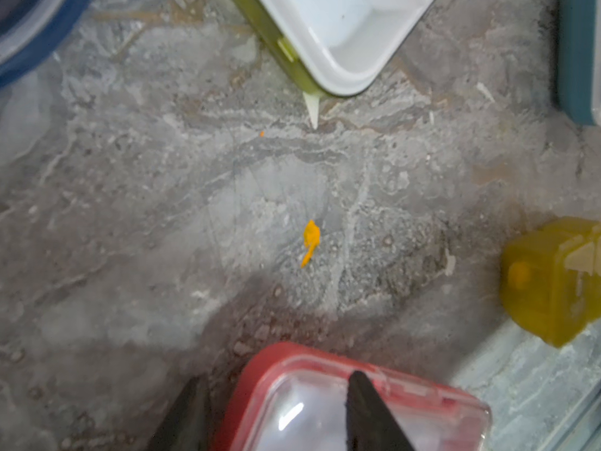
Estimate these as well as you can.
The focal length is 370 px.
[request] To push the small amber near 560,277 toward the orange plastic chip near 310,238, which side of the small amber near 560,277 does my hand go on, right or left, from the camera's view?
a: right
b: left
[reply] a
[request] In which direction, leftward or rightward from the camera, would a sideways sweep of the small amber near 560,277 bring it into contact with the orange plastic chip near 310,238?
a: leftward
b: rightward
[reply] a
